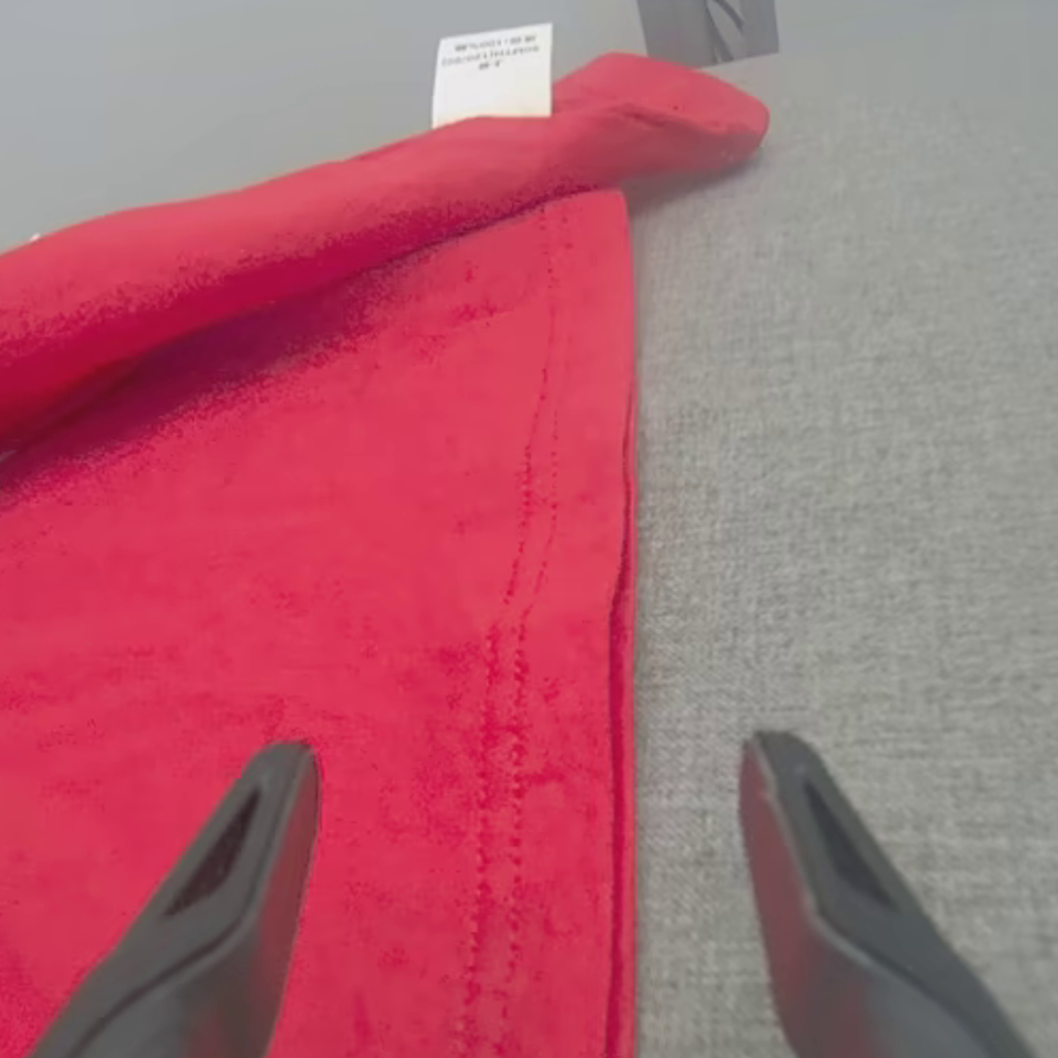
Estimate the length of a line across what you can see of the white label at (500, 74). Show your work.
True size ≈ 2.5 cm
Edges: (433, 81), (550, 69)
Size in the image = √((550 − 433)² + (81 − 69)²) = 118 px
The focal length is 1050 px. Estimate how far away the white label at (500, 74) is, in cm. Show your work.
Distance = focal length × true size / size in the image = 1050 × 2.5 / 118 = 22.2 cm
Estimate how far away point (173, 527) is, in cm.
19.0
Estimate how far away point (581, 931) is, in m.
0.115
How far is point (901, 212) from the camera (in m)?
0.203
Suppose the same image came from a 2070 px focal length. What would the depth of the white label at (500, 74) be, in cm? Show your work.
Distance = focal length × true size / size in the image = 2070 × 2.5 / 118 = 43.9 cm
